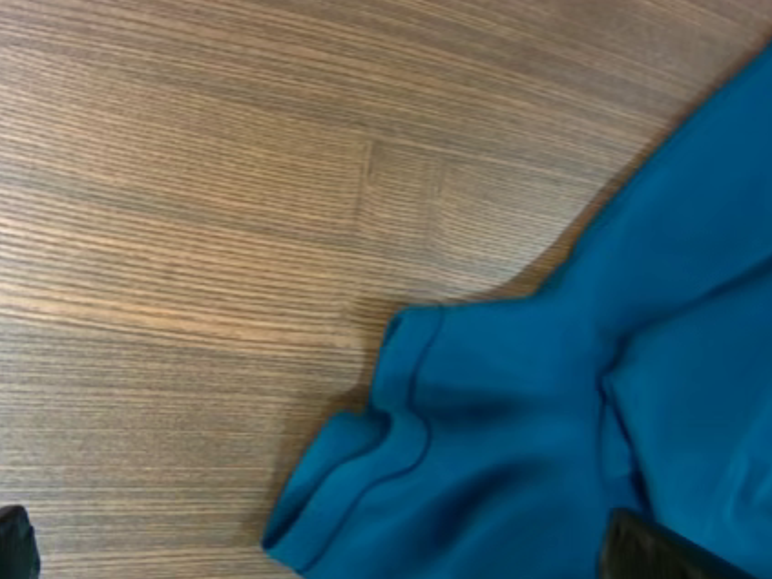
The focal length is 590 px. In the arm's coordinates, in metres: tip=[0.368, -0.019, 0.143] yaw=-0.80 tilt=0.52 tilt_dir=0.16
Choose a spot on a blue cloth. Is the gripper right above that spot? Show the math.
Blue cloth: pixel (676, 389)
Where the gripper would land: (200, 392)
Error right in the image: about 0.245 m
Error up in the image: about -0.006 m
Image right, in the arm's axes = (cos(yaw), sin(yaw)) = (cos(-0.80), sin(-0.80)) = (0.697, -0.717)
Image up, in the arm's axes = (-sin(yaw), cos(yaw)) = (0.717, 0.697)
Move = error right * image right + error up * image up = 0.245 * (0.697, -0.717) + (-0.006) * (0.717, 0.697) = (0.166, -0.180) m
Target = tip + move = (0.368, -0.019) + (0.166, -0.180) = (0.534, -0.199) m
Distance to move = sqrt(0.166^2 + (-0.180)^2) = 0.245 m
Lined up (within 0.02 m)? 0.245 >= 0.02, so no
